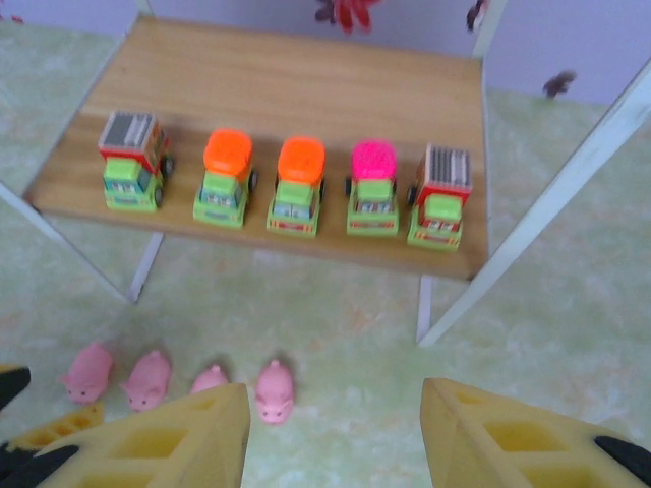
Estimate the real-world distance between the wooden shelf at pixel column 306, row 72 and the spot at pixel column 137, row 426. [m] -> 0.289
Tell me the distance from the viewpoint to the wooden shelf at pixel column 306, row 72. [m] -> 0.307
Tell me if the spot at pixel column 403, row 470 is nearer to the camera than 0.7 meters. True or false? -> true
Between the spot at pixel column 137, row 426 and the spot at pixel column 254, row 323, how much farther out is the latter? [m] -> 0.306
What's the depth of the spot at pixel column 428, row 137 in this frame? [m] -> 0.279
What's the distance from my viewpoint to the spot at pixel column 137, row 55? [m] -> 0.311
